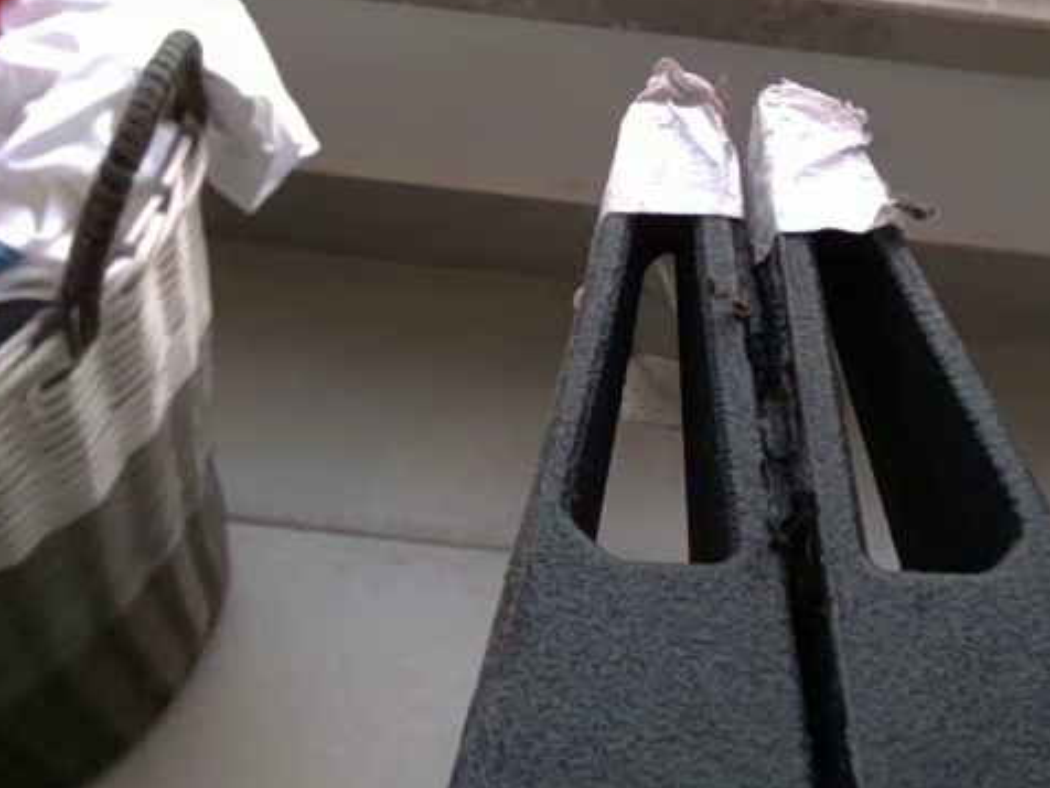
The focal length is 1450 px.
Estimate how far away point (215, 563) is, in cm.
80.0
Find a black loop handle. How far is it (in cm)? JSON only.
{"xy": [173, 84], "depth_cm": 56.5}
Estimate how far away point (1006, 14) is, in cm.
88.4
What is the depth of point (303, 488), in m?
0.912
